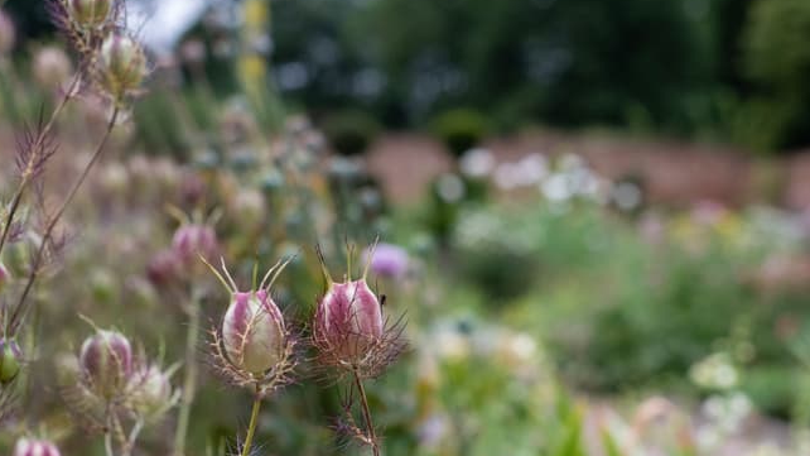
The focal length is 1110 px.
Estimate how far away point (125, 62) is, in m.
0.554
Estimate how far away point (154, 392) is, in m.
0.629
